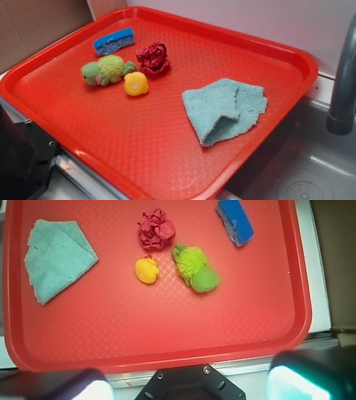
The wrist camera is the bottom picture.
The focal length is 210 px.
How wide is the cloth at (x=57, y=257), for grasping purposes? 86 millimetres
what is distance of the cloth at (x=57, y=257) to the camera 255 millimetres
